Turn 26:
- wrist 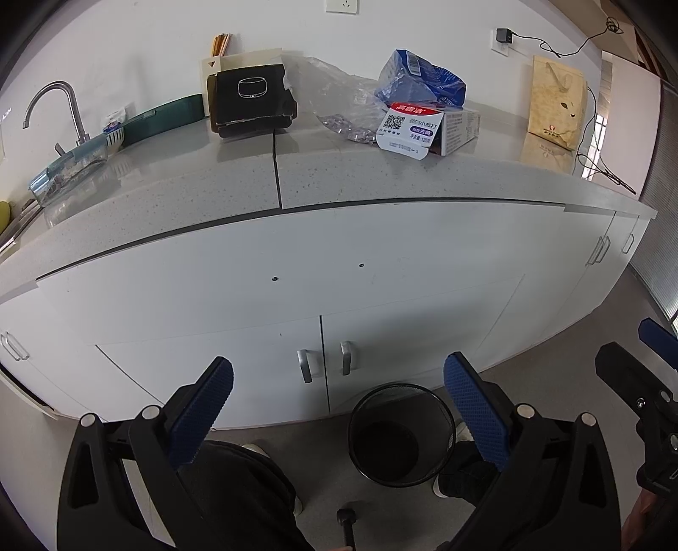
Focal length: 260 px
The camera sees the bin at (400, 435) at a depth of 70.2 cm.
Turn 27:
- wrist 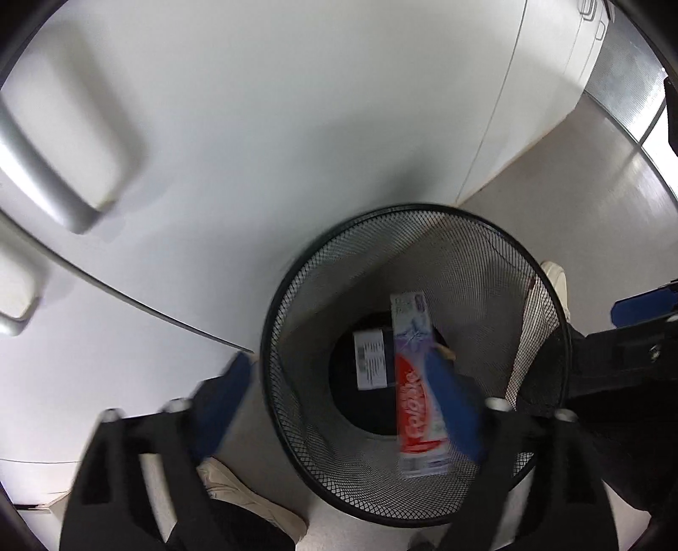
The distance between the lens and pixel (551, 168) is 58.2 cm.
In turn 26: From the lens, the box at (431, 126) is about 16.2 cm away.
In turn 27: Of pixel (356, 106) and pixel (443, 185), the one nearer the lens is pixel (356, 106).
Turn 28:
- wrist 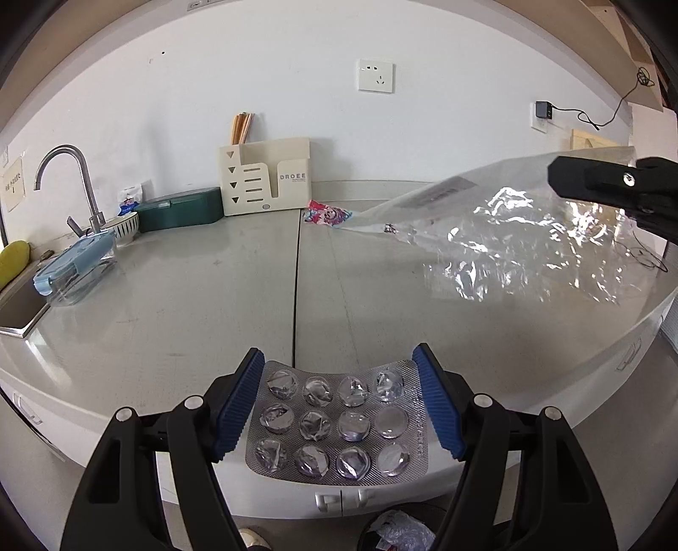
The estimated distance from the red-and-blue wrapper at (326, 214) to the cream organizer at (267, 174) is 17.8 cm.
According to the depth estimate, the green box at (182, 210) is 51.0 cm from the camera.
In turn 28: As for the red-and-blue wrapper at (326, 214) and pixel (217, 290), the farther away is the red-and-blue wrapper at (326, 214).
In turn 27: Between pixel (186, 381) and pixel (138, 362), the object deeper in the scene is pixel (186, 381).
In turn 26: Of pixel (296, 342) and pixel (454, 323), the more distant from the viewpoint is pixel (454, 323).
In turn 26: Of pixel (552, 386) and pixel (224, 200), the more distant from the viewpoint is pixel (552, 386).
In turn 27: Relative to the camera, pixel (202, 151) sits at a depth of 8.1 cm.
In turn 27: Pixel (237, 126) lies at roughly 8.2 cm from the camera.
